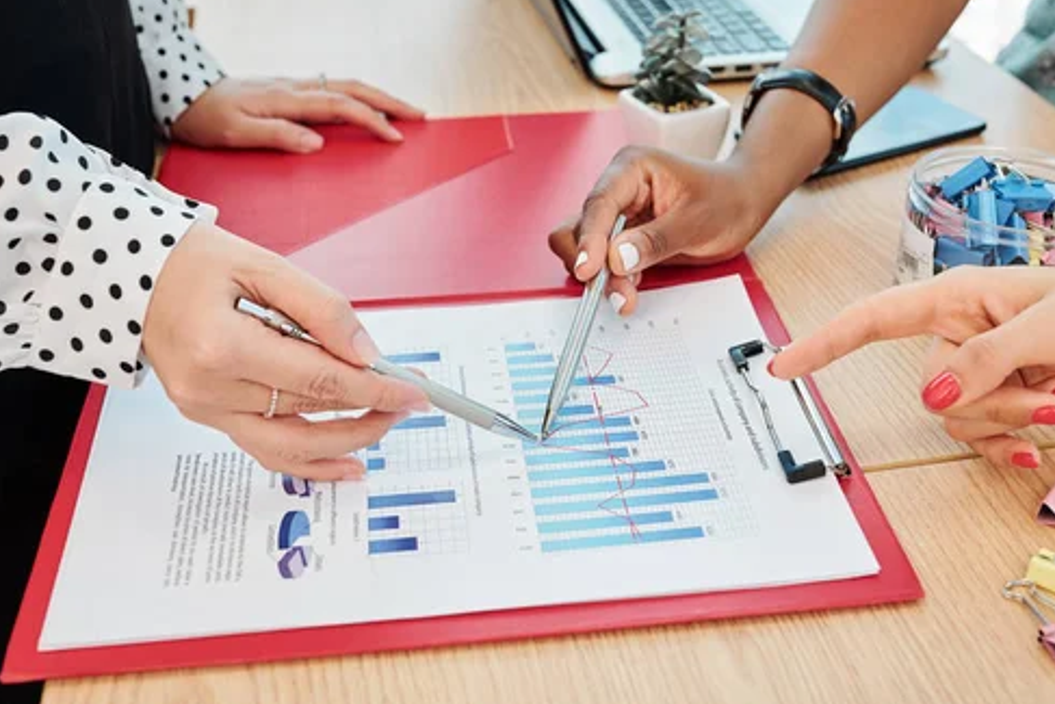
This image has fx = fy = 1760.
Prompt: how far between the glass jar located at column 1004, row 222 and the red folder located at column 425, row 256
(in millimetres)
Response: about 267 millimeters

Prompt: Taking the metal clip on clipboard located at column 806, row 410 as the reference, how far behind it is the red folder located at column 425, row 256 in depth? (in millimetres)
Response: about 111 millimeters

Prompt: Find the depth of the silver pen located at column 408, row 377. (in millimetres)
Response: about 677 millimeters

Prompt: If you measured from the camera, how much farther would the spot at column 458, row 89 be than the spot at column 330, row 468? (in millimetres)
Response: about 355 millimeters

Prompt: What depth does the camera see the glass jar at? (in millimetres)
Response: about 759 millimeters

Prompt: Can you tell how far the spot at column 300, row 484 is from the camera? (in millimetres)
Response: about 681 millimeters

